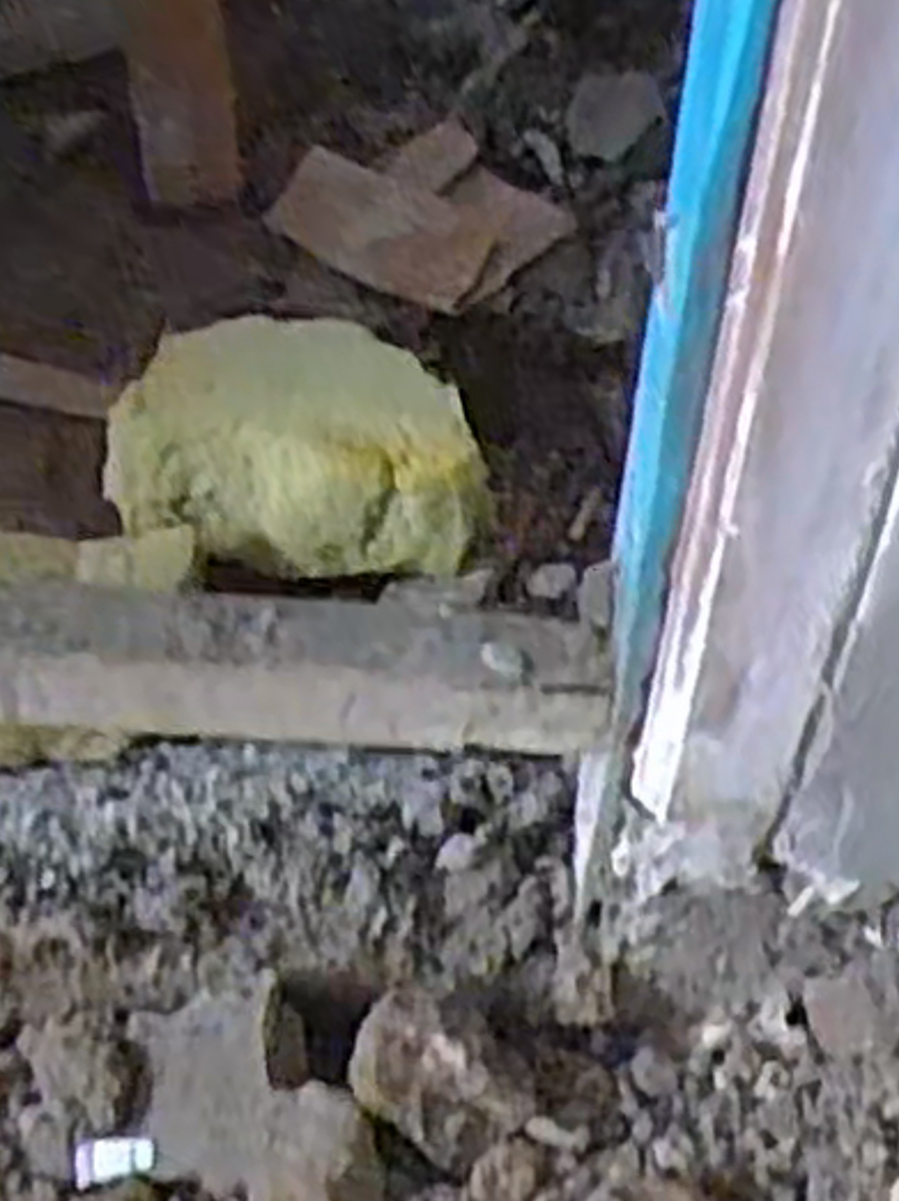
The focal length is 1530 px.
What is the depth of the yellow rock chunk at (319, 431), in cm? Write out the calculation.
Edge pixels: (102, 470), (488, 470)
True size ≈ 19.4 cm
Size in the image = 488 - 102 = 386 px
Distance from the camera = focal length × true size / size in the image = 1530 × 19.4 / 386 = 76.9 cm
